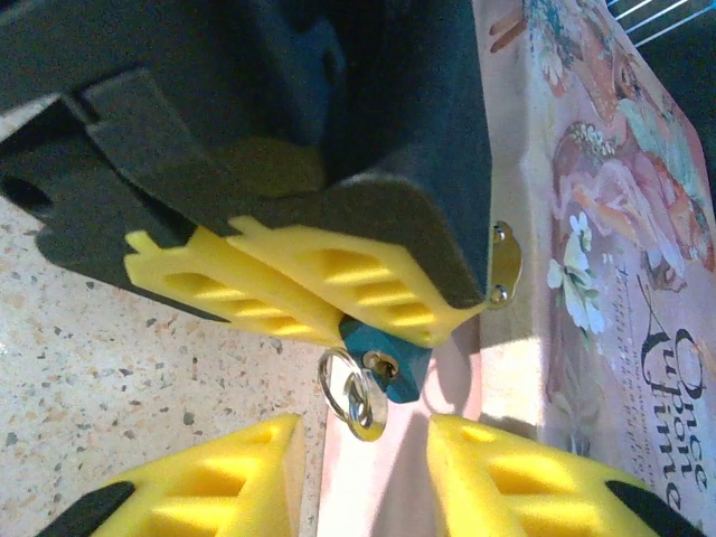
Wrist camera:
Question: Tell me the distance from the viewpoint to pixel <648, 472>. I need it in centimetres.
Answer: around 12.6 cm

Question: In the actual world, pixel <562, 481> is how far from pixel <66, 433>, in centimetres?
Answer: around 11.6 cm

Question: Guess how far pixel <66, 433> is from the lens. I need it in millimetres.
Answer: around 112 mm

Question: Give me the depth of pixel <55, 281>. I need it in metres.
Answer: around 0.116 m

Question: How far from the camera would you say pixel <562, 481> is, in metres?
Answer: around 0.065 m

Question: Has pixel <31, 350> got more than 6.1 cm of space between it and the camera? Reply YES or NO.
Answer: YES

